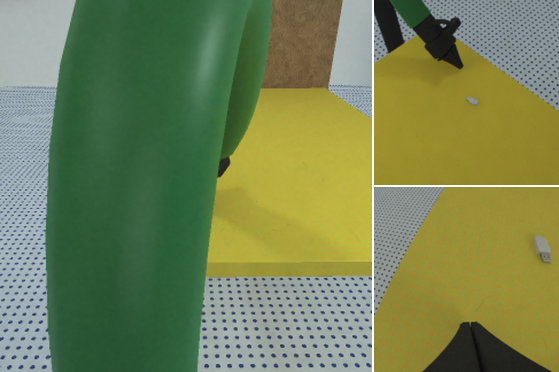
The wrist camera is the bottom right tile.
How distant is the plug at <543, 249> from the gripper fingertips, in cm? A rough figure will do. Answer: 13
